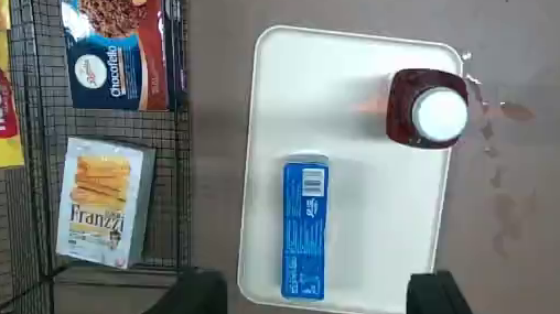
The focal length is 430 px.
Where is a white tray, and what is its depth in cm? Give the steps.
Pixel: (320, 88)
Edges: (335, 313), (367, 35)
Apparent size = √((367 − 335)² + (313 − 35)²) = 280 px
Physical size ≈ 38.5 cm
Distance from the camera = focal length × physical size ÷ apparent size = 430 × 38.5 ÷ 280 = 59.1 cm
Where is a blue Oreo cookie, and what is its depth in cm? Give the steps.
Pixel: (304, 229)
Edges: (282, 227), (325, 228)
Apparent size = √((325 − 282)² + (228 − 227)²) = 43 px
Physical size ≈ 5.3 cm
Distance from the camera = focal length × physical size ÷ apparent size = 430 × 5.3 ÷ 43 = 53.0 cm
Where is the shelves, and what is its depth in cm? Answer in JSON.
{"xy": [34, 132], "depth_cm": 57.3}
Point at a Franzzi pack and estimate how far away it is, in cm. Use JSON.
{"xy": [99, 204], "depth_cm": 53.6}
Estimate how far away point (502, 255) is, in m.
0.588
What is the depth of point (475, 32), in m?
0.543
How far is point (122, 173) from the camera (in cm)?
53.1
